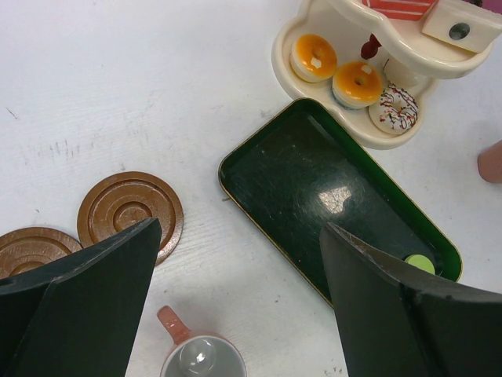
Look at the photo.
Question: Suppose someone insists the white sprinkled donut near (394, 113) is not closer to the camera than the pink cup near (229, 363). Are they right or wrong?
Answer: right

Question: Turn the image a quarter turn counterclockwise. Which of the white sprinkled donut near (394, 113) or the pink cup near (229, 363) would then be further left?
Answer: the white sprinkled donut

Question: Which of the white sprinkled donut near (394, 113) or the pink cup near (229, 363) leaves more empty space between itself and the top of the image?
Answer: the pink cup

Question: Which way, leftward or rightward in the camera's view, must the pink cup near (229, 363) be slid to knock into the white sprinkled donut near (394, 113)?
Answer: rightward

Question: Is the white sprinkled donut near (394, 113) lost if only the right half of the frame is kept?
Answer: no

